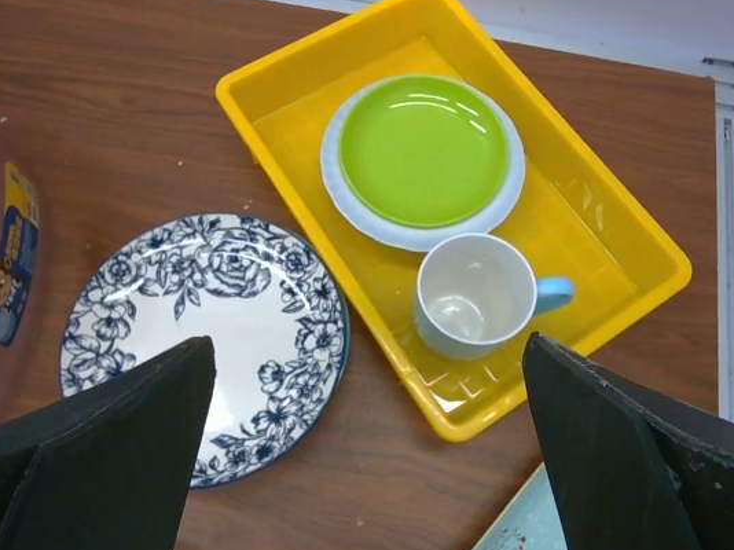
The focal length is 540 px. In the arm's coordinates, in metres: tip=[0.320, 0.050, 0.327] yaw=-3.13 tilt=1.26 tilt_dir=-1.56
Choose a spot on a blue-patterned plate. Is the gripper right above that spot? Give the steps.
Blue-patterned plate: at (234, 279)
Going straight down, the gripper lands at: (368, 449)
Gap right in the picture ≈ -0.110 m
Gap up in the picture ≈ 0.130 m
Picture right, in the arm's axes = (cos(yaw), sin(yaw)) = (cos(-3.13), sin(-3.13)) = (-1.000, -0.012)
Picture up, in the arm's axes = (-sin(yaw), cos(yaw)) = (0.012, -1.000)
Move = gap right × picture right + gap up × picture up = -0.110 × (-1.000, -0.012) + 0.130 × (0.012, -1.000) = (0.112, -0.129) m
Goal = tip + move = (0.320, 0.050) + (0.112, -0.129) = (0.432, -0.079) m
Distance to move = √(0.112² + (-0.129)²) = 0.171 m
Lined up (within 0.02 m)? 0.171 ≥ 0.02, so no
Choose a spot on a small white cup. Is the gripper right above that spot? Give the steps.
Small white cup: at (479, 290)
Going straight down, the gripper lands at: (368, 449)
Gap right in the picture ≈ 0.090 m
Gap up in the picture ≈ 0.124 m
Picture right, in the arm's axes = (cos(yaw), sin(yaw)) = (cos(-3.13), sin(-3.13)) = (-1.000, -0.012)
Picture up, in the arm's axes = (-sin(yaw), cos(yaw)) = (0.012, -1.000)
Move = gap right × picture right + gap up × picture up = 0.090 × (-1.000, -0.012) + 0.124 × (0.012, -1.000) = (-0.089, -0.125) m
Goal = tip + move = (0.320, 0.050) + (-0.089, -0.125) = (0.231, -0.075) m
Distance to move = √((-0.089)² + (-0.125)²) = 0.153 m
Lined up (within 0.02 m)? 0.153 ≥ 0.02, so no
